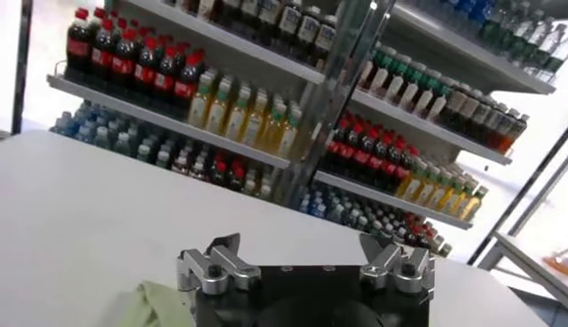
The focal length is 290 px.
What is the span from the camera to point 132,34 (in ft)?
3.337

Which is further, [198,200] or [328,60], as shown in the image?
[328,60]

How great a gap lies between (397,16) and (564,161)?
195.3 centimetres

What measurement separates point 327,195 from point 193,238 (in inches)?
39.72

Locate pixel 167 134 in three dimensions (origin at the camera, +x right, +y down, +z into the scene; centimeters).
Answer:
(-51.3, -14.7, 128.4)

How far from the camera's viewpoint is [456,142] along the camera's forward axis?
4.152 ft

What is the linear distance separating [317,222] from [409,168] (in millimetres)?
780

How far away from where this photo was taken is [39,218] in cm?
37.2

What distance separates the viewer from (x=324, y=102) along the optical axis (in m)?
1.052

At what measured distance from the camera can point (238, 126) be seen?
1111 millimetres

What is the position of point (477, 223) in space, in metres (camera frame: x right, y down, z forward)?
(1.368, 0.390, 2.059)

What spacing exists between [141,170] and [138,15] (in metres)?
0.969

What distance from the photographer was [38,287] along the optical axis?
29.8 centimetres

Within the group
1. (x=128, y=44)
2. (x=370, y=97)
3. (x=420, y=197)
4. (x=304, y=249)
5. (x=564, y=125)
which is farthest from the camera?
(x=564, y=125)

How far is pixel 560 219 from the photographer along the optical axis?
229.8 cm

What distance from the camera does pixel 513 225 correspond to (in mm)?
2299

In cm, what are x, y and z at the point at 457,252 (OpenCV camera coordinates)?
(129.3, 62.8, 216.6)

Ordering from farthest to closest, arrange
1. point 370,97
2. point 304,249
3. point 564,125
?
1. point 564,125
2. point 370,97
3. point 304,249

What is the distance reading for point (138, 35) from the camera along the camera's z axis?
3.459 feet

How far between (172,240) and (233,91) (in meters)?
0.792

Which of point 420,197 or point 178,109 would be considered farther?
point 420,197

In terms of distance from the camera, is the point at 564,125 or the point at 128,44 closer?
the point at 128,44

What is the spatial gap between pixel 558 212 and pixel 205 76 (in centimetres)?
280.7
